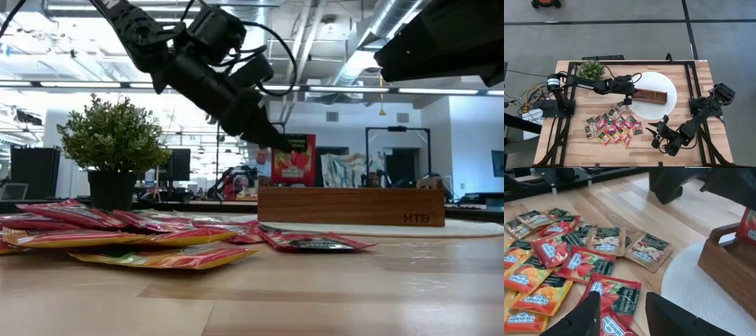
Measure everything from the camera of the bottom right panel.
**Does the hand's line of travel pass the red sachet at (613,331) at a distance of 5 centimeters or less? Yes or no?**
No.

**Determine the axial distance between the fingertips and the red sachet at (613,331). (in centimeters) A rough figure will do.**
Roughly 9 centimeters.

